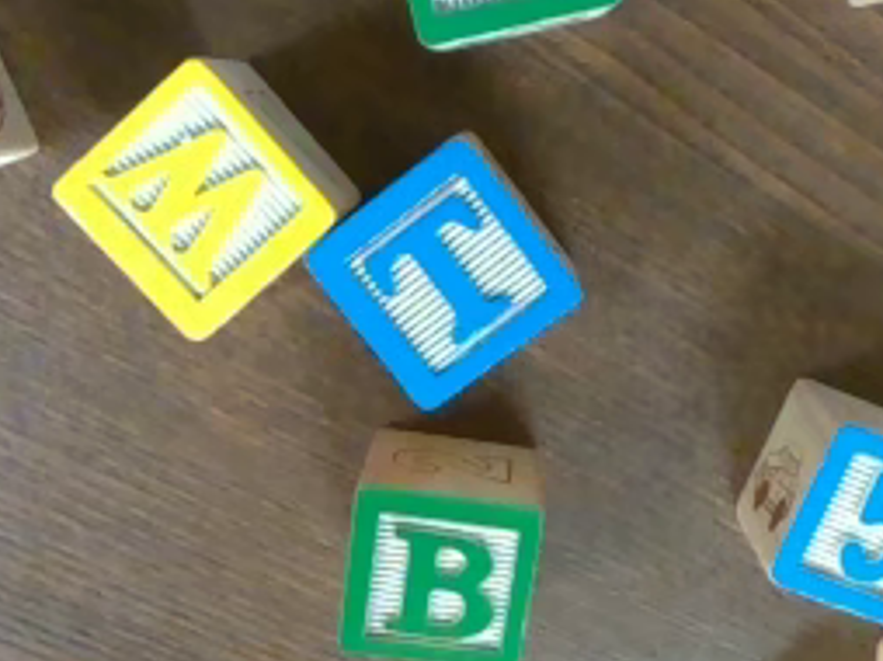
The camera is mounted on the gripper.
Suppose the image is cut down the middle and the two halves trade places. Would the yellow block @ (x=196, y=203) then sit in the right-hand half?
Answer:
Yes
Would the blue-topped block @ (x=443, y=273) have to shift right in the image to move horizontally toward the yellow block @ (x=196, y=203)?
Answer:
No
